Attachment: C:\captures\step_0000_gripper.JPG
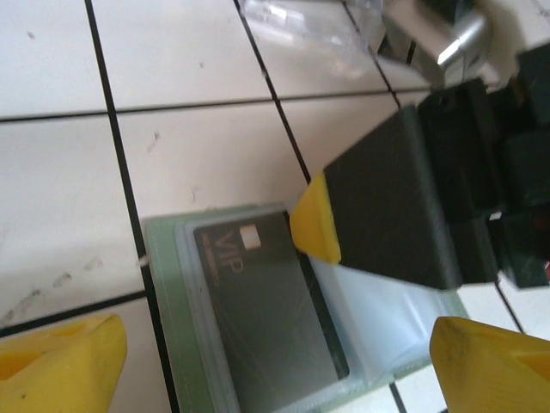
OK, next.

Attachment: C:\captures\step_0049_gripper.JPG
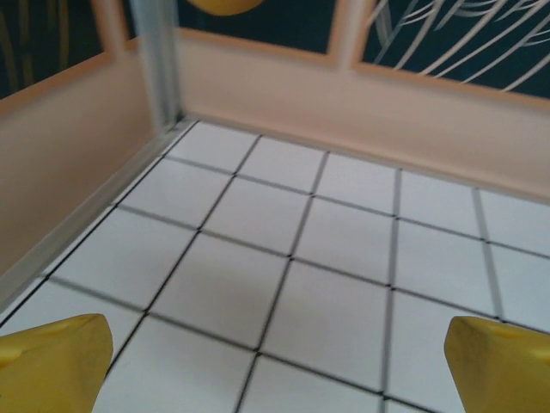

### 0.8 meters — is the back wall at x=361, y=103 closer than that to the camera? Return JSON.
{"result": true}

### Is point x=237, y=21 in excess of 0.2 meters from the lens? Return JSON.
{"result": true}

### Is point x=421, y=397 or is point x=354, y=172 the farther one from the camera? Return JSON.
{"result": "point x=354, y=172"}

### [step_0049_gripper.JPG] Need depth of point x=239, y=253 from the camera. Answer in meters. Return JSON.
{"result_m": 0.338}

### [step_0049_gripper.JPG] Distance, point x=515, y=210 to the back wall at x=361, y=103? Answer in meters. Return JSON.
{"result_m": 0.236}

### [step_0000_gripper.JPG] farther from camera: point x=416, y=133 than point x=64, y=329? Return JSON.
{"result": true}

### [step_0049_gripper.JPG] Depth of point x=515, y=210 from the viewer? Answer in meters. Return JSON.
{"result_m": 0.419}

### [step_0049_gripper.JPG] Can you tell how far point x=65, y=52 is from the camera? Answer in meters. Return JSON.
{"result_m": 0.353}

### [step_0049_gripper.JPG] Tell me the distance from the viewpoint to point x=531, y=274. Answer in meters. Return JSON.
{"result_m": 0.347}

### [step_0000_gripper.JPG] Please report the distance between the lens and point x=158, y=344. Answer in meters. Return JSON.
{"result_m": 0.145}

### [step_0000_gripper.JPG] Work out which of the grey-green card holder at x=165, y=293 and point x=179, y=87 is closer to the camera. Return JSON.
{"result": "grey-green card holder at x=165, y=293"}

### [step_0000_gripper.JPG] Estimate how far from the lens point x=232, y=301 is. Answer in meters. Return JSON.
{"result_m": 0.157}

